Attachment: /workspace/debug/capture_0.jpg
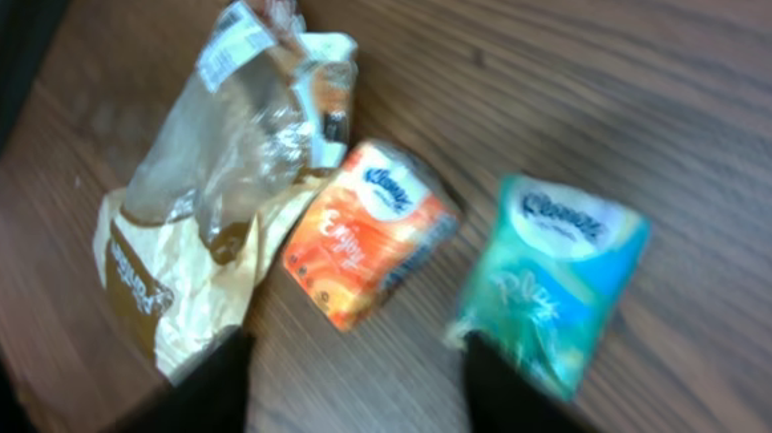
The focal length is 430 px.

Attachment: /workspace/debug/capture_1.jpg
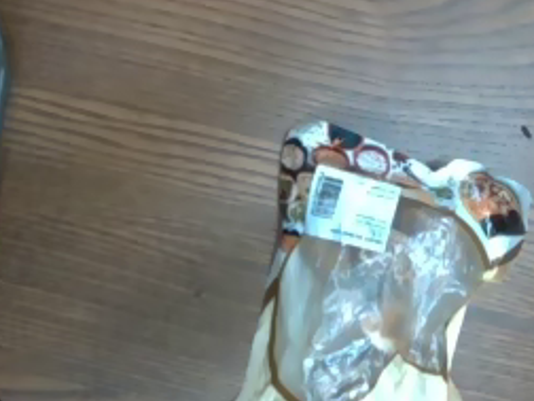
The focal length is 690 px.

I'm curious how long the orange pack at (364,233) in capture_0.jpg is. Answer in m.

0.080 m

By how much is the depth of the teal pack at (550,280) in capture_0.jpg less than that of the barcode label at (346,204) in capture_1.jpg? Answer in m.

0.226 m

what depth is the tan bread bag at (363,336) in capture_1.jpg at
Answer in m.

0.373 m

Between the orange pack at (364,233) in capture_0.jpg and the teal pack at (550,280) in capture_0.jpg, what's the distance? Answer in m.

0.075 m

